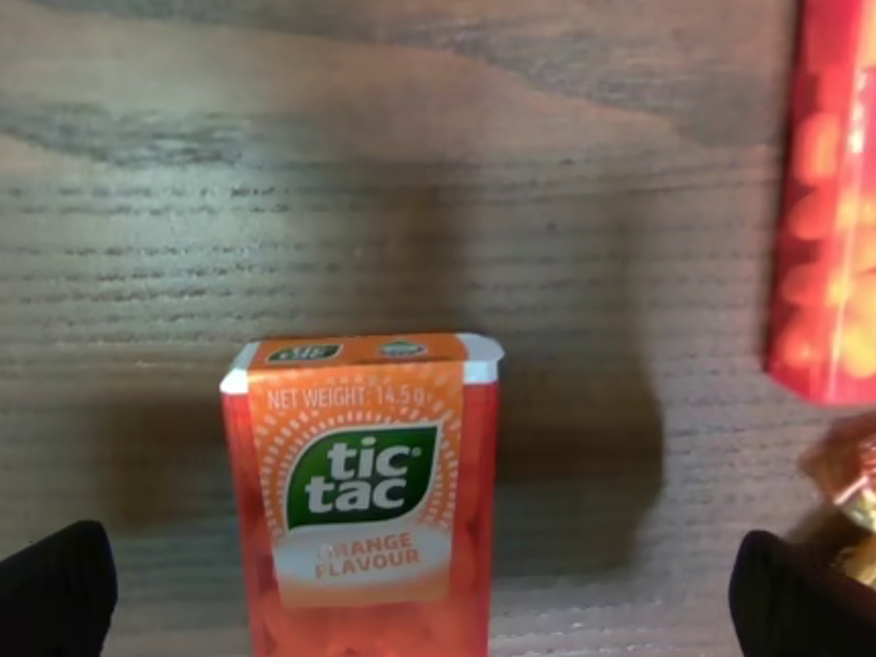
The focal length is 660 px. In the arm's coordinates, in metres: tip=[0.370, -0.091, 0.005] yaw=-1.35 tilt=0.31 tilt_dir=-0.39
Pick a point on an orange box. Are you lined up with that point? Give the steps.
Orange box: at (356, 413)
Where the gripper would land: (410, 569)
Offset right in the picture ≈ -0.008 m
Offset up in the picture ≈ 0.025 m
Picture right, in the arm's axes = (cos(yaw), sin(yaw)) = (cos(-1.35), sin(-1.35)) = (0.219, -0.976)
Picture up, in the arm's axes = (-sin(yaw), cos(yaw)) = (0.976, 0.219)
Move = offset right × picture right + offset up × picture up = -0.008 × (0.219, -0.976) + 0.025 × (0.976, 0.219) = (0.023, 0.013) m
New position = tip + move = (0.370, -0.091) + (0.023, 0.013) = (0.393, -0.078) m
Distance to move = √(0.023² + 0.013²) = 0.026 m
Lined up (within 0.02 m)? 0.026 ≥ 0.02, so no
